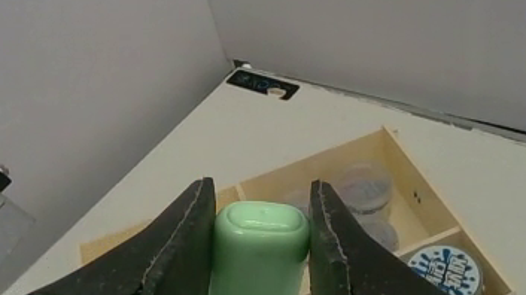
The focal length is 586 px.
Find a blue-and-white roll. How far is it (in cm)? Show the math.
Pixel: (444, 273)
Edges: (418, 247), (482, 289)
Apparent span = sqrt((482 - 418)**2 + (289 - 247)**2) = 77 px
Real span ~ 6.0 cm
Depth = focal length * real span / apparent span = 586 * 6.0 / 77 = 45.7 cm
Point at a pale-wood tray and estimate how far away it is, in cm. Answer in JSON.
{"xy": [438, 206], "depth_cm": 53.1}
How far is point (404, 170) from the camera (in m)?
0.587
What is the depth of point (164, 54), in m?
0.792
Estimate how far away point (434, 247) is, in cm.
48.9
